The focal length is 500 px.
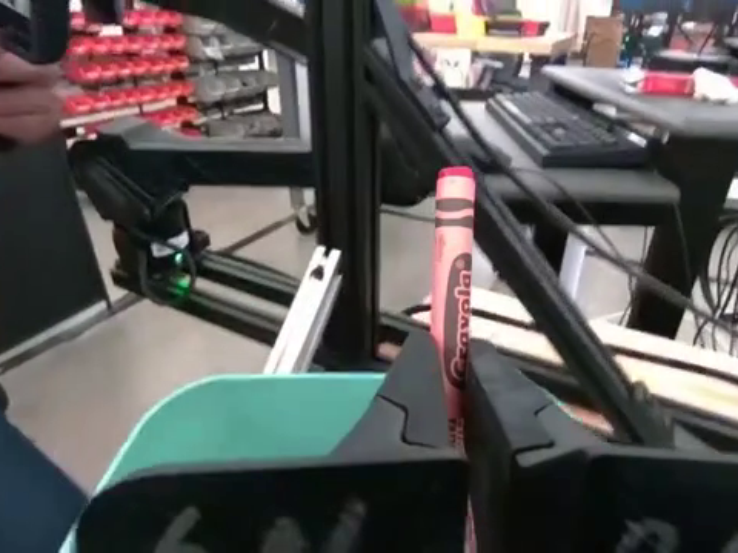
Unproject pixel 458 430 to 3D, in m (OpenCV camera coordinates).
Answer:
(0.016, 0.028, 0.088)

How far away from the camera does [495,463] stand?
0.230 ft

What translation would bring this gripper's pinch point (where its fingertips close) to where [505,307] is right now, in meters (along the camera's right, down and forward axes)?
(0.104, 0.010, 0.327)

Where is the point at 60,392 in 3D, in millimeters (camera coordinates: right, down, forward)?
(-827, 313, 1383)

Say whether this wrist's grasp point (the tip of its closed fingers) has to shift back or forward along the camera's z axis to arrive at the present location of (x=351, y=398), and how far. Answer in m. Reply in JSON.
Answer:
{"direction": "forward", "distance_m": 0.152}

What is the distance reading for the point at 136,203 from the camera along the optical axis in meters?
0.425

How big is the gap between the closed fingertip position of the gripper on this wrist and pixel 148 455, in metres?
0.181

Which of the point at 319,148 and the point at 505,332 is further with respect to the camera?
the point at 505,332

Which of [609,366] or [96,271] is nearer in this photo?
[609,366]

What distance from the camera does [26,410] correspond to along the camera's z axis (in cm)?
132.6

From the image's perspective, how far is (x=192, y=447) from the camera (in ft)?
0.838

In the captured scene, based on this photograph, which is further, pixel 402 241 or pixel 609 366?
pixel 402 241

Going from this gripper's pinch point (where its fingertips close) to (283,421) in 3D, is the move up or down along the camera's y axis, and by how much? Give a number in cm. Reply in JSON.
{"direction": "down", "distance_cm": 5.9}

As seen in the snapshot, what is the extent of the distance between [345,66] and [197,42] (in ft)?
9.021

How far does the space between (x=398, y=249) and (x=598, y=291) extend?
844mm

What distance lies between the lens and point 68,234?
1.555 meters

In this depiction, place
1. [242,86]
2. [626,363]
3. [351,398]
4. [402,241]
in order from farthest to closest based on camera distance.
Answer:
[242,86] > [402,241] > [626,363] > [351,398]

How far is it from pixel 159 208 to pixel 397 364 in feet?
1.332

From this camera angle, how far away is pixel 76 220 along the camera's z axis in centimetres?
156.4

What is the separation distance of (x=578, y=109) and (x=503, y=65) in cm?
140.9

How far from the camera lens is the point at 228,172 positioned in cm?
43.3

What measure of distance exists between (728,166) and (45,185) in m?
1.633

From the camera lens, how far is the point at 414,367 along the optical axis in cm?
8.5

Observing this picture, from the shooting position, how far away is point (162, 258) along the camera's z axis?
462mm

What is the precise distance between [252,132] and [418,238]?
136.0cm

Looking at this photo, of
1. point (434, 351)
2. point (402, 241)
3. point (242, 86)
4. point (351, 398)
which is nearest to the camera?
point (434, 351)

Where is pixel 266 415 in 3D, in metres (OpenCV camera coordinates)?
(-0.053, 0.073, 0.265)
